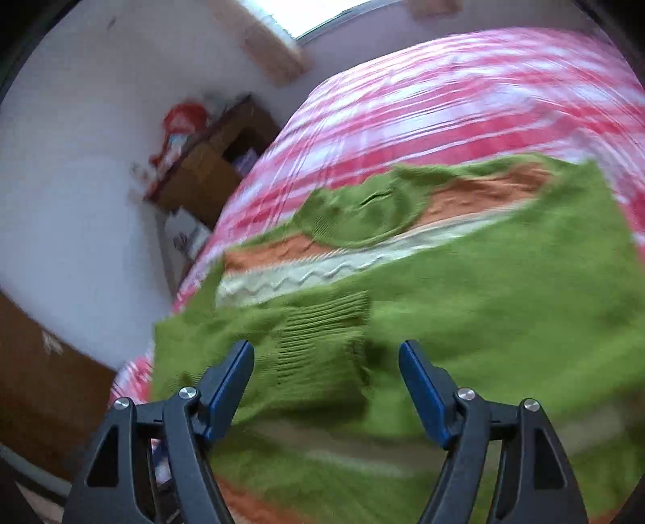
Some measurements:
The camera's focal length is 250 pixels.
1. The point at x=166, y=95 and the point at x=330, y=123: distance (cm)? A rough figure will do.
234 cm
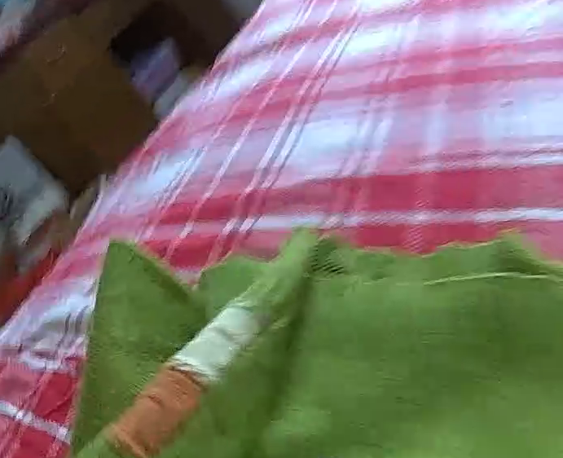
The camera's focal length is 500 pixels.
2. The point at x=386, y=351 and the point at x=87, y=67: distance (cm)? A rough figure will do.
157 cm
